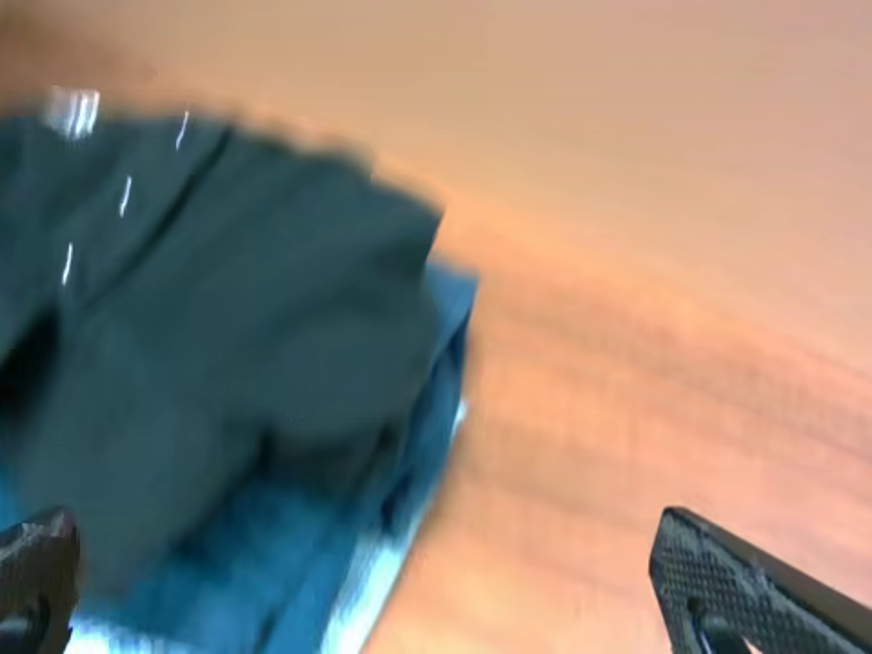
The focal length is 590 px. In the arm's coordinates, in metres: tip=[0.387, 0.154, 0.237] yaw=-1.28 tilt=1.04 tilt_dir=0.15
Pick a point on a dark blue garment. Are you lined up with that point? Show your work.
Dark blue garment: at (238, 593)
Where the gripper would land if lowered vertically: (268, 632)
Gap right in the image ≈ -0.013 m
Gap up in the image ≈ 0.012 m
Image right, in the arm's axes = (cos(yaw), sin(yaw)) = (cos(-1.28), sin(-1.28)) = (0.287, -0.958)
Image up, in the arm's axes = (-sin(yaw), cos(yaw)) = (0.958, 0.287)
Move = gap right × image right + gap up × image up = -0.013 × (0.287, -0.958) + 0.012 × (0.958, 0.287) = (0.008, 0.016) m
Target = tip + move = (0.387, 0.154) + (0.008, 0.016) = (0.395, 0.170) m
Distance to move = √(0.008² + 0.016²) = 0.018 m
Lined up (within 0.02 m)? 0.018 < 0.02, so yes
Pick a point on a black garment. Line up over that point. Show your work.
Black garment: at (158, 280)
Where the gripper would land if lowered vertically: (268, 632)
Gap right in the image ≈ -0.064 m
Gap up in the image ≈ 0.130 m
Image right, in the arm's axes = (cos(yaw), sin(yaw)) = (cos(-1.28), sin(-1.28)) = (0.287, -0.958)
Image up, in the arm's axes = (-sin(yaw), cos(yaw)) = (0.958, 0.287)
Move = gap right × image right + gap up × image up = -0.064 × (0.287, -0.958) + 0.130 × (0.958, 0.287) = (0.106, 0.099) m
Target = tip + move = (0.387, 0.154) + (0.106, 0.099) = (0.493, 0.253) m
Distance to move = √(0.106² + 0.099²) = 0.145 m
Lined up before moving (within 0.02 m)? 0.145 ≥ 0.02, so no
